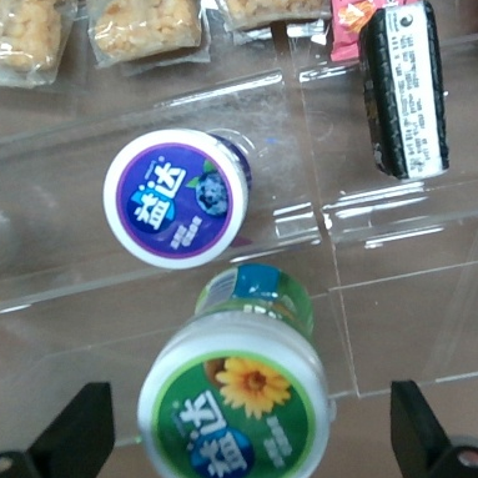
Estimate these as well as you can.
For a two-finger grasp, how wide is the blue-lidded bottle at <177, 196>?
5.6 centimeters
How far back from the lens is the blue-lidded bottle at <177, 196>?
18.4 centimeters
